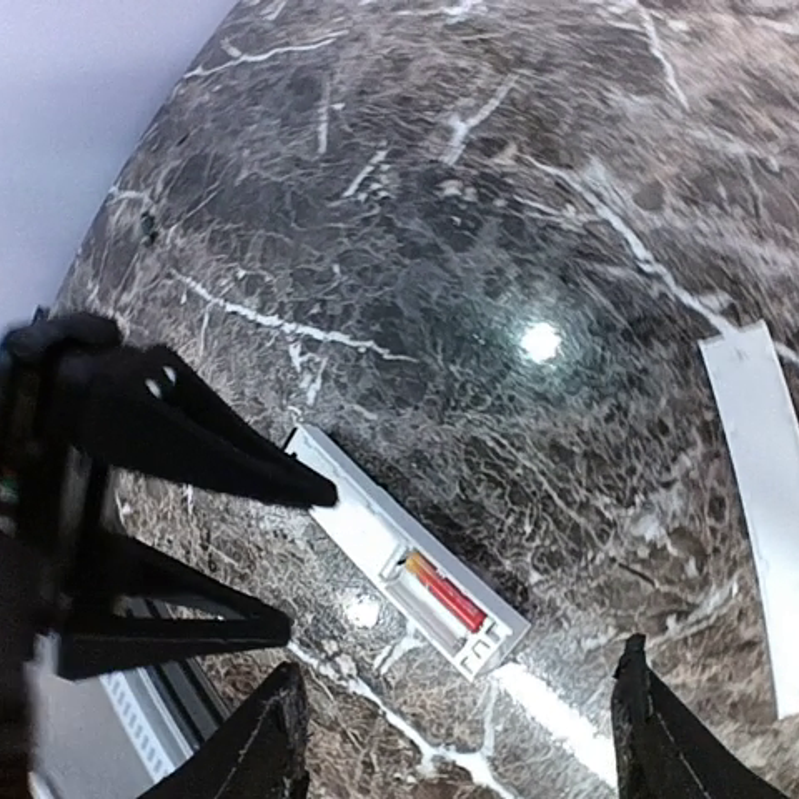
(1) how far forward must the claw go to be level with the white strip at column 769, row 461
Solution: About 10.2 cm.
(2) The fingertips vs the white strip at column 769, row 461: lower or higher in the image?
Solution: In the image, the fingertips appear lower than the white strip at column 769, row 461.
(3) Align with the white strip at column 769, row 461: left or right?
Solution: Hmm, right.
